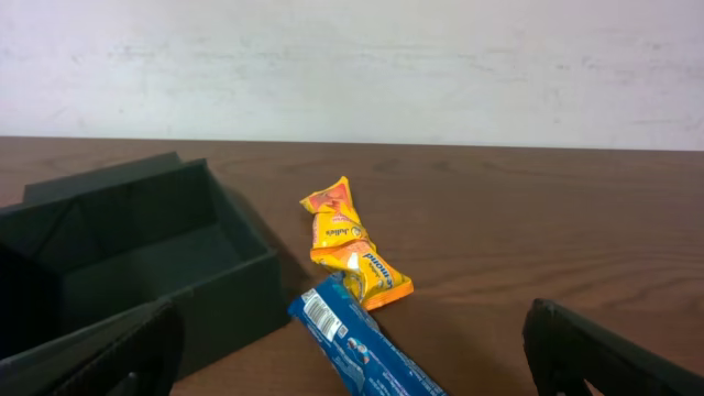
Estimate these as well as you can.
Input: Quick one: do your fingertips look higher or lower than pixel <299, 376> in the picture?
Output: higher
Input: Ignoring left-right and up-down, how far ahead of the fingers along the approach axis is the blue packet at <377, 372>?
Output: 3.2 inches
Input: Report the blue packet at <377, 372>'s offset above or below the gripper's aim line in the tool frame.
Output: down by 4.6 inches
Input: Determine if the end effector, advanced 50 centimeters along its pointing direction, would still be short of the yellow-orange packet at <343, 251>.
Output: no
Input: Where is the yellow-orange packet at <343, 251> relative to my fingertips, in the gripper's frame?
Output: left by 0.2 inches / down by 4.2 inches / forward by 7.9 inches
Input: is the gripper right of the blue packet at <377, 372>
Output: no
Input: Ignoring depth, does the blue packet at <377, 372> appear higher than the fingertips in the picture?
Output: no
